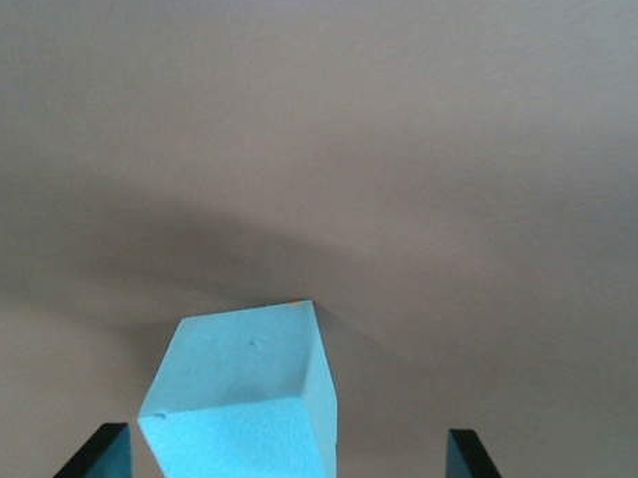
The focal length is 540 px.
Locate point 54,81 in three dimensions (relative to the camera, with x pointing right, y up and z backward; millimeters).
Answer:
(-92, 55, -189)

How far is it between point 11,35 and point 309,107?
4.09 inches

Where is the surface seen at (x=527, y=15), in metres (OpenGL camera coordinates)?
(0.067, 0.072, -0.173)

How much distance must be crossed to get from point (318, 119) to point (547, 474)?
0.206 meters

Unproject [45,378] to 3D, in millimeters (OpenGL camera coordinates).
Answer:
(-127, -65, -247)

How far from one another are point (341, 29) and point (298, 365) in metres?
0.114

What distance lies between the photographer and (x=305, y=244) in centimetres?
21.2

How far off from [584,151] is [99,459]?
181 mm

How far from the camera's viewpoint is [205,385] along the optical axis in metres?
0.184

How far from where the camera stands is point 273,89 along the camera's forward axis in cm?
18.7

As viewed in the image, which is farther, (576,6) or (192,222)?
(192,222)

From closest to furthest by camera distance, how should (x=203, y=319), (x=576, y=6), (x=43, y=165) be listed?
(x=576, y=6), (x=43, y=165), (x=203, y=319)

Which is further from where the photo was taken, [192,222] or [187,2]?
[192,222]

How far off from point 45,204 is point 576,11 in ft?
0.661

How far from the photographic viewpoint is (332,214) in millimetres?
206

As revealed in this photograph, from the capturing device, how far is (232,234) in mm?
211

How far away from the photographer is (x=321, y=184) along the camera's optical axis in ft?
0.659

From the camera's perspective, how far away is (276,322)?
21.4cm

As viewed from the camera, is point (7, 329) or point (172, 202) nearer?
point (172, 202)

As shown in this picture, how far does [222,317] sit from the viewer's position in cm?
22.3

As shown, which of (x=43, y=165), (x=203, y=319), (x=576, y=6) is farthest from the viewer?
(x=203, y=319)

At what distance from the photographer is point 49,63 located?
0.187 metres

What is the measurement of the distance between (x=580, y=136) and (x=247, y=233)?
0.127 metres
